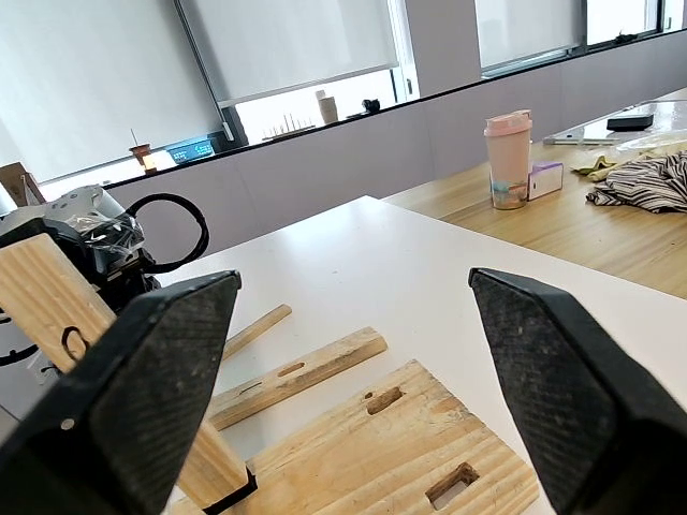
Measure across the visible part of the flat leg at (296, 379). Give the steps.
True size ≈ 3.5 cm
Edge pixels: (289, 364), (302, 391)
Size in the image = √((302 − 289)² + (391 − 364)²) = 30 px
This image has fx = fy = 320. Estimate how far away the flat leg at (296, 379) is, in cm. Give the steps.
Distance from the camera = focal length × true size ÷ size in the image = 320 × 3.5 ÷ 30 = 37.3 cm
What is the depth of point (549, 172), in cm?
69.4
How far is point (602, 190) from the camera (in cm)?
60.3
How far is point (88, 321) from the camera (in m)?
0.175
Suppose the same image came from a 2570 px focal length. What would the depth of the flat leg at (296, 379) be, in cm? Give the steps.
Distance from the camera = focal length × true size ÷ size in the image = 2570 × 3.5 ÷ 30 = 299.8 cm
